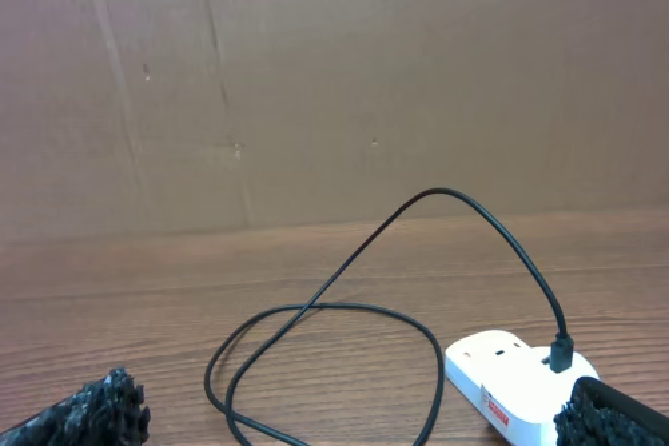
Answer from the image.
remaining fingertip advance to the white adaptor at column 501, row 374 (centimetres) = 14.2
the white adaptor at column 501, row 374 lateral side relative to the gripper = right
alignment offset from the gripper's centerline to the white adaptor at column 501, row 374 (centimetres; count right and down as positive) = 8.9, 12.1
